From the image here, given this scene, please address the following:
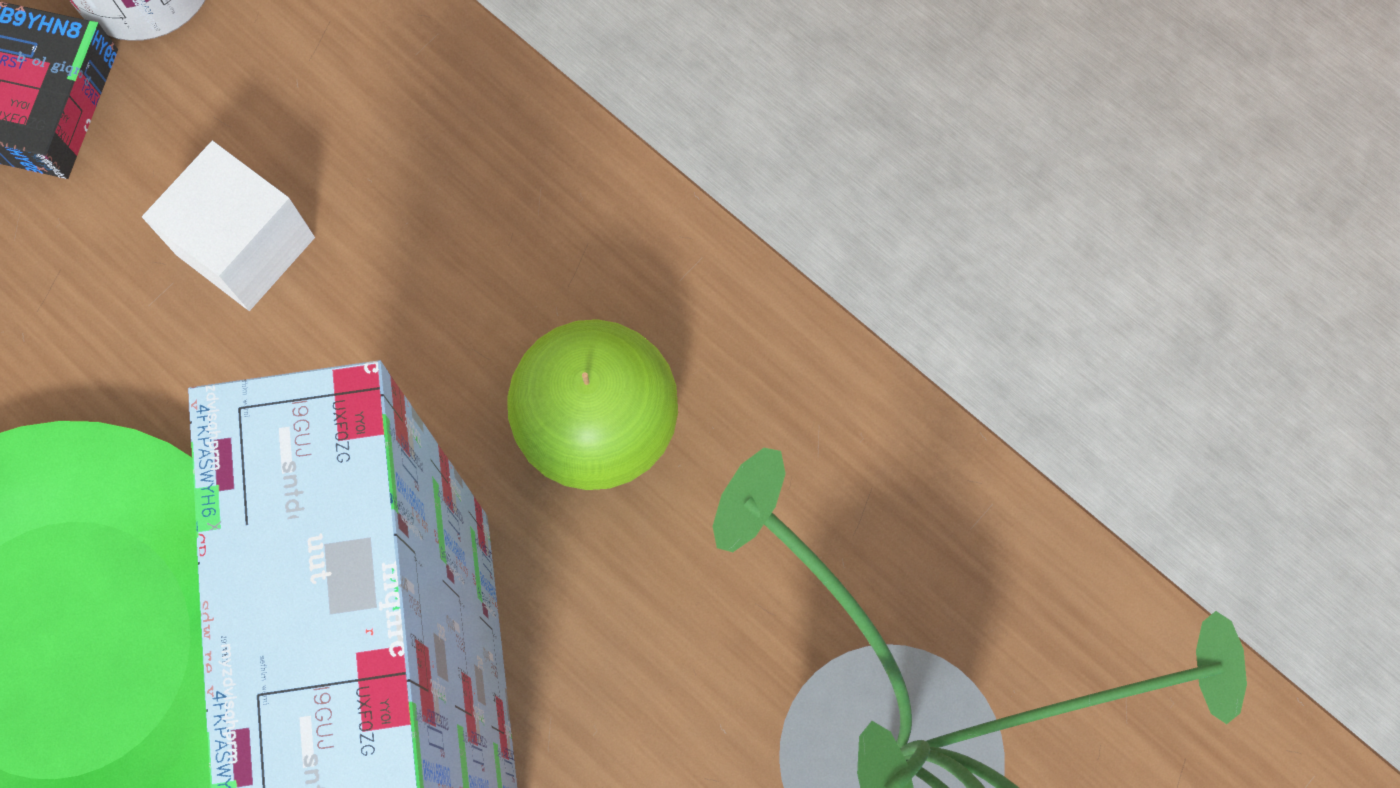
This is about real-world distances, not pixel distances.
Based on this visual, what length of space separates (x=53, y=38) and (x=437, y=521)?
0.38m

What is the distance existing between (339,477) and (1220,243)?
125.6cm

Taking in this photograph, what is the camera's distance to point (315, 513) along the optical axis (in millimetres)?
490

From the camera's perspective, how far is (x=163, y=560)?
0.73m

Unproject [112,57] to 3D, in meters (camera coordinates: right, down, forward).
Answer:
(-0.302, -0.173, 0.804)

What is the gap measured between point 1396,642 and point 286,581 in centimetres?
124.9

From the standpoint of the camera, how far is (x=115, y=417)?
2.469ft

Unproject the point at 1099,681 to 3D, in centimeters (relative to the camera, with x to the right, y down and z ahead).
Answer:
(18.2, 13.1, 71.1)

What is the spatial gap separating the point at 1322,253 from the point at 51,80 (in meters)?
1.23

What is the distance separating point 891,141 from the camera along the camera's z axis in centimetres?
159.9

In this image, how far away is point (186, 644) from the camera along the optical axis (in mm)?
717

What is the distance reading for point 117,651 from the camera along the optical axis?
28.21 inches

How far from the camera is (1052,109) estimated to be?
5.273 ft

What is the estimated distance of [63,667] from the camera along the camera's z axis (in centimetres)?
71.5

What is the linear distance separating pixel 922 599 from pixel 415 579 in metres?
0.29

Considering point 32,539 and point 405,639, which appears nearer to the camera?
point 405,639

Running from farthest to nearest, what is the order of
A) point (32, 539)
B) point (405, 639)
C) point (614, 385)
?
point (32, 539)
point (614, 385)
point (405, 639)

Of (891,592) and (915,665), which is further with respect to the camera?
(891,592)

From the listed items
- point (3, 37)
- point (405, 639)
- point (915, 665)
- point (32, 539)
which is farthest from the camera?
point (3, 37)

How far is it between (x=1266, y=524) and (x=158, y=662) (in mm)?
1097

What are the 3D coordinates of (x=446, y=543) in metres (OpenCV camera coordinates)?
(-0.096, 0.057, 0.592)

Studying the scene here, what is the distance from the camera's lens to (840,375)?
0.75 meters

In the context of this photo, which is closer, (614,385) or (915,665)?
(915,665)
